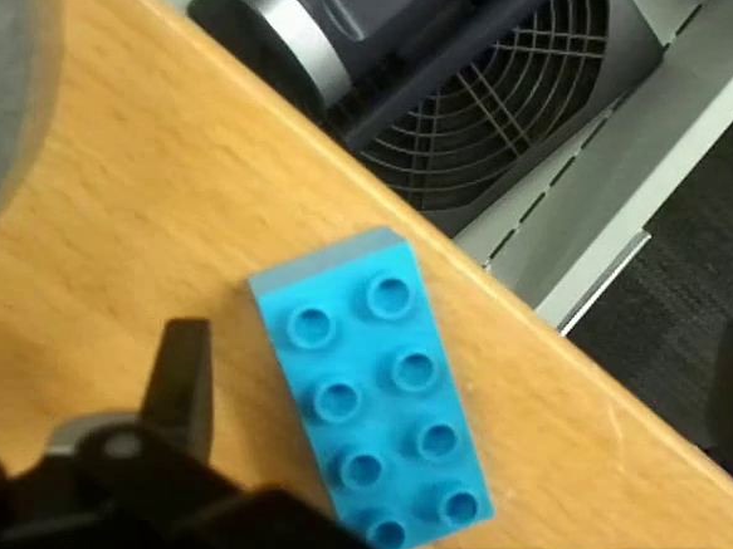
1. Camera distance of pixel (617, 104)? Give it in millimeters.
352 mm
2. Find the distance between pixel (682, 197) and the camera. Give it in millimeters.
1240 mm
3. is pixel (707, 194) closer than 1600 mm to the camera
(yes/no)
Yes
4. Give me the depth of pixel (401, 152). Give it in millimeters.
318 mm
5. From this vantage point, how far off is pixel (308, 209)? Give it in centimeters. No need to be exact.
18 cm
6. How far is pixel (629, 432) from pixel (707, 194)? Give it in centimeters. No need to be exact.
111 cm
